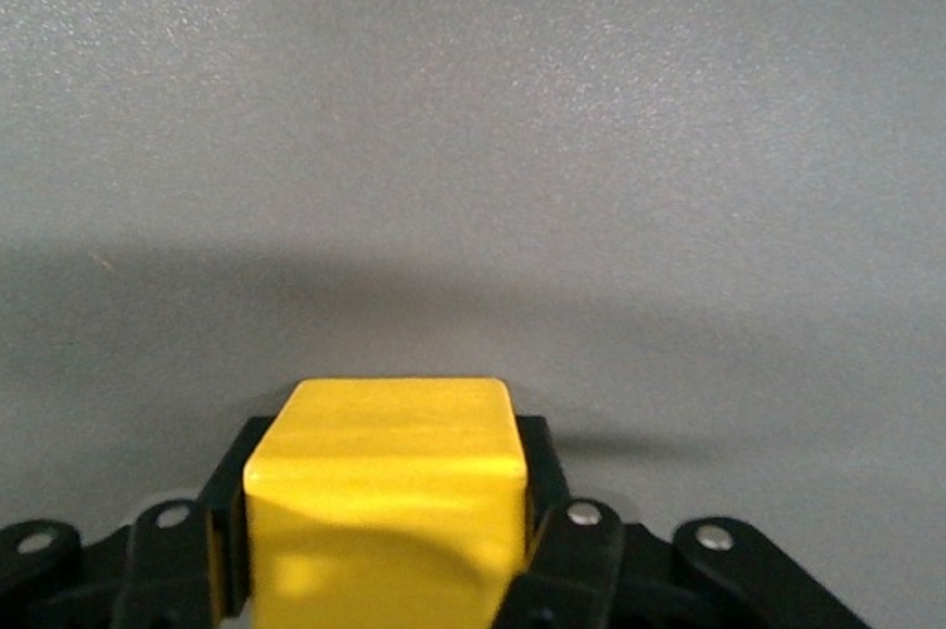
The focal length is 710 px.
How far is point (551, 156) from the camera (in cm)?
16.9
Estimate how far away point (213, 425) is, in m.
0.171
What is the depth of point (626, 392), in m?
0.173
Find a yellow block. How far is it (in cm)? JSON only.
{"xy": [383, 503], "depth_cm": 12.1}
